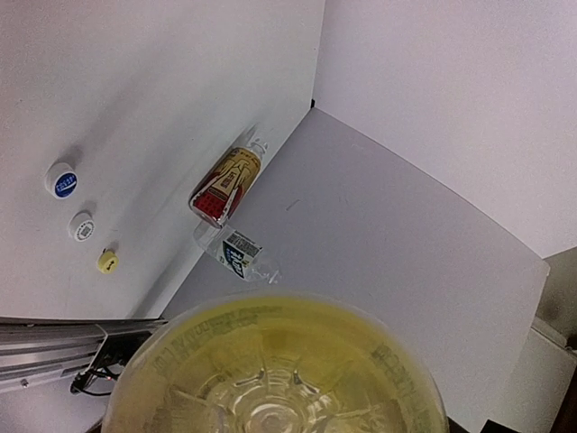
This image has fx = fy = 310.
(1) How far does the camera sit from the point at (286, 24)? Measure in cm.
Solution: It's about 44.2 centimeters away.
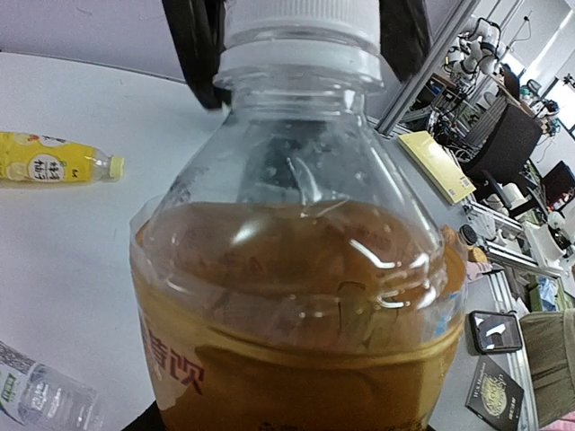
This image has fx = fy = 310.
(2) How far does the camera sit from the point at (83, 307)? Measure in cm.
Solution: It's about 28.1 centimeters away.
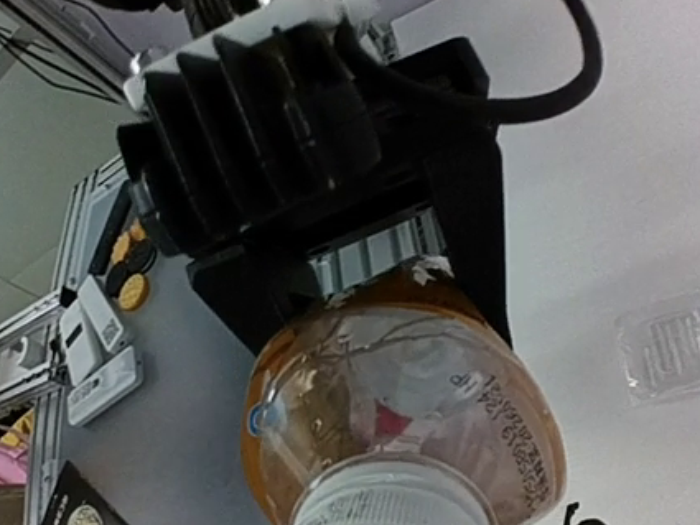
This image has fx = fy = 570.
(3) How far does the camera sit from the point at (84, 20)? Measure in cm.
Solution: It's about 60.1 centimeters away.
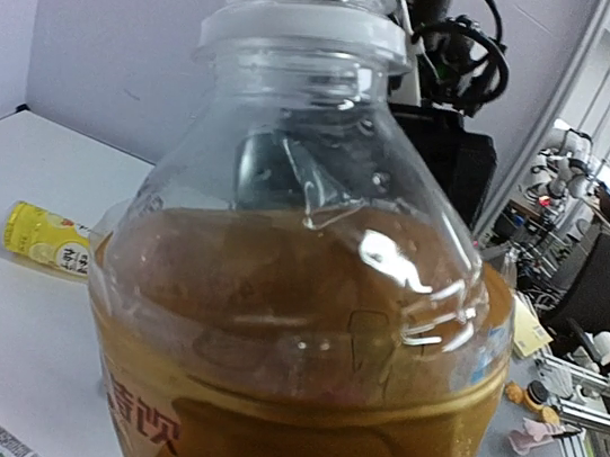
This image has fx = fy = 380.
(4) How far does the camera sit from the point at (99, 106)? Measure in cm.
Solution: It's about 70.4 centimeters away.
